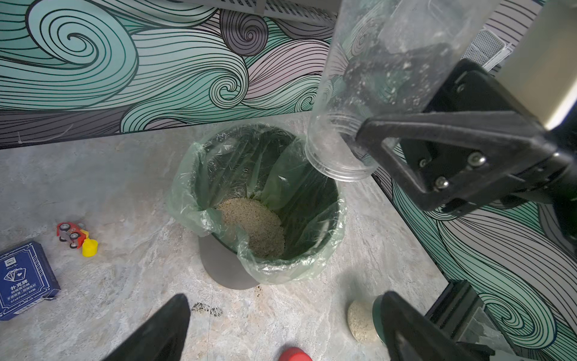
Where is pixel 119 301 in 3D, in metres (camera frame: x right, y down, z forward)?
(-0.283, 0.188, 0.346)

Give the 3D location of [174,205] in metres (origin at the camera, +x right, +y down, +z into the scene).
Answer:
(-0.113, 0.020, 0.206)

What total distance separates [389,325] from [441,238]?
0.757 meters

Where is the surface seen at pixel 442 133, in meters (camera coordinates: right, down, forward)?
(0.083, -0.025, 0.106)

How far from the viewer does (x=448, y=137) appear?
0.348ft

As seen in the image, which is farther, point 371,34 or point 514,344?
point 514,344

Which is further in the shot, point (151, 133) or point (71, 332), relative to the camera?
point (151, 133)

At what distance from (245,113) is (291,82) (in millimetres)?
180

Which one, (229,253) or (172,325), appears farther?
(229,253)

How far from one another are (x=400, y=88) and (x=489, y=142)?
0.052 m

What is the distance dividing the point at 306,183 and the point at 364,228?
1.142 feet

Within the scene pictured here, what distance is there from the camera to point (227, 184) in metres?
0.369

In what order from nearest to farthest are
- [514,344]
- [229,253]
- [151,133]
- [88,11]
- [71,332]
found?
[229,253]
[71,332]
[88,11]
[151,133]
[514,344]

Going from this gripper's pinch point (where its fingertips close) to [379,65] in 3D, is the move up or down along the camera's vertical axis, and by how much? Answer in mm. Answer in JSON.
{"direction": "up", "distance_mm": 103}

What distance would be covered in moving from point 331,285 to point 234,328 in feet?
0.766

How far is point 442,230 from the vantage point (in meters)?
0.658

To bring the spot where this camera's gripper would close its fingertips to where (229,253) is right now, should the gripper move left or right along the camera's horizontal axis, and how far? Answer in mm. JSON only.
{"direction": "left", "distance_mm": 60}

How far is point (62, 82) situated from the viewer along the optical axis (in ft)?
1.285

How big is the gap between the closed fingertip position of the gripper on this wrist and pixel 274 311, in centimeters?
37.7

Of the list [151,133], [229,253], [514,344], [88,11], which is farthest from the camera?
[514,344]

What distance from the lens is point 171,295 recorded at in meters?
0.373

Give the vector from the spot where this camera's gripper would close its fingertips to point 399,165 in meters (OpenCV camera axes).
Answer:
(0.072, -0.062, 0.032)

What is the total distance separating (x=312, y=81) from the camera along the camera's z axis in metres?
0.700

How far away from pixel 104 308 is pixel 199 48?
510mm

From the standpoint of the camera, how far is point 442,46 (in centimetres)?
8.6

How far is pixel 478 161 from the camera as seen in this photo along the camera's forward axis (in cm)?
10.9

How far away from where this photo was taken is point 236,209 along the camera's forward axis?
1.450 feet
